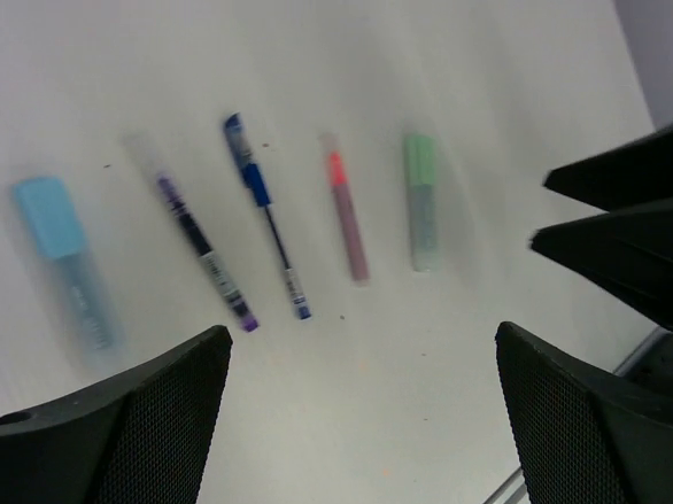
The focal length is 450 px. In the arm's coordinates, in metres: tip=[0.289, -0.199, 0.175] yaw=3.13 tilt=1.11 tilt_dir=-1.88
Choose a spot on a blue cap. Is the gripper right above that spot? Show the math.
Blue cap: pixel (43, 198)
Spot straight below the gripper: (232, 338)
Gap right in the image ≈ -0.109 m
Gap up in the image ≈ 0.076 m
Image right, in the arm's axes = (cos(yaw), sin(yaw)) = (cos(3.13), sin(3.13)) = (-1.000, 0.012)
Image up, in the arm's axes = (-sin(yaw), cos(yaw)) = (-0.012, -1.000)
Move = gap right × image right + gap up × image up = -0.109 × (-1.000, 0.012) + 0.076 × (-0.012, -1.000) = (0.108, -0.077) m
New position = tip + move = (0.289, -0.199) + (0.108, -0.077) = (0.397, -0.276) m
Length of the move = √(0.108² + (-0.077)²) = 0.133 m
Lined up (within 0.02 m)? 0.133 ≥ 0.02, so no
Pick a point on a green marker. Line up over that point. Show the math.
Green marker: pixel (418, 146)
Spot straight below the gripper: (232, 338)
Gap right in the image ≈ 0.148 m
Gap up in the image ≈ 0.163 m
Image right, in the arm's axes = (cos(yaw), sin(yaw)) = (cos(3.13), sin(3.13)) = (-1.000, 0.012)
Image up, in the arm's axes = (-sin(yaw), cos(yaw)) = (-0.012, -1.000)
Move = gap right × image right + gap up × image up = 0.148 × (-1.000, 0.012) + 0.163 × (-0.012, -1.000) = (-0.150, -0.161) m
New position = tip + move = (0.289, -0.199) + (-0.150, -0.161) = (0.139, -0.360) m
Length of the move = √((-0.150)² + (-0.161)²) = 0.220 m
Lined up before moving (within 0.02 m)? 0.220 ≥ 0.02, so no
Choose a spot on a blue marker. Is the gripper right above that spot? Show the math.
Blue marker: pixel (241, 152)
Spot straight below the gripper: (232, 338)
Gap right in the image ≈ 0.000 m
Gap up in the image ≈ 0.126 m
Image right, in the arm's axes = (cos(yaw), sin(yaw)) = (cos(3.13), sin(3.13)) = (-1.000, 0.012)
Image up, in the arm's axes = (-sin(yaw), cos(yaw)) = (-0.012, -1.000)
Move = gap right × image right + gap up × image up = 0.000 × (-1.000, 0.012) + 0.126 × (-0.012, -1.000) = (-0.002, -0.126) m
New position = tip + move = (0.289, -0.199) + (-0.002, -0.126) = (0.287, -0.325) m
Length of the move = √((-0.002)² + (-0.126)²) = 0.126 m
Lined up (within 0.02 m)? 0.126 ≥ 0.02, so no
